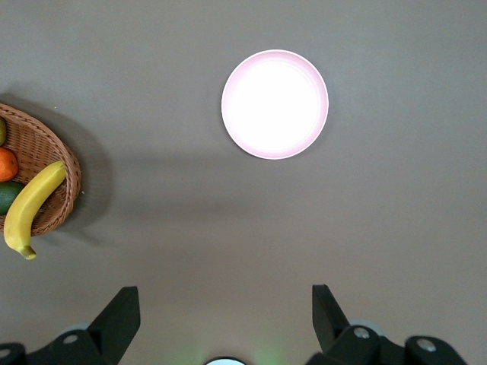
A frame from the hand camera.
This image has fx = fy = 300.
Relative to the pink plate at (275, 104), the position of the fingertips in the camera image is lower.
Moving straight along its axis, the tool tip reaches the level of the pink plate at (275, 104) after 411 mm.
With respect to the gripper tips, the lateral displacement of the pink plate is 71 mm to the right.
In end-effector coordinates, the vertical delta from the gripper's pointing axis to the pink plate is 162 mm up.
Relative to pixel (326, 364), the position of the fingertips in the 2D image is higher.
